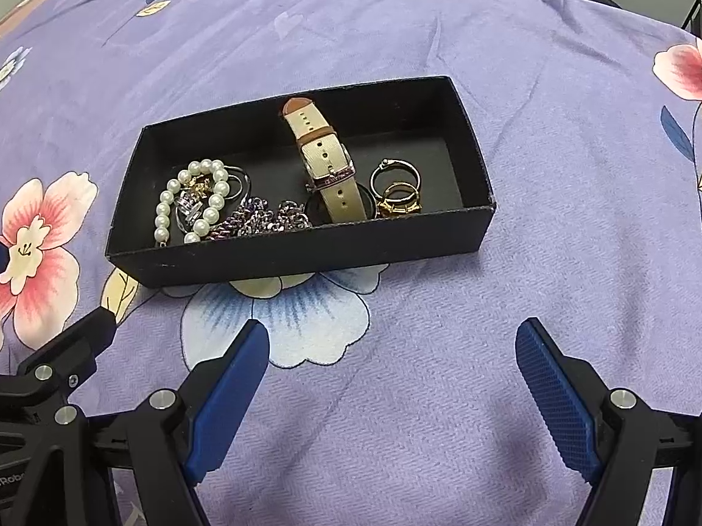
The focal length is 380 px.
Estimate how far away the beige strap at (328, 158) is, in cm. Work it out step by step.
Actual size ≈ 1.9 cm
Edges: (306, 168), (347, 151)
Size in pixels = sqrt((347 - 306)^2 + (168 - 151)^2) = 44 px
Depth = focal length * actual size / size in pixels = 380 * 1.9 / 44 = 16.4 cm
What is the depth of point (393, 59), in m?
0.279
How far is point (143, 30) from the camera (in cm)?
32.2
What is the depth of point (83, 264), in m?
0.185
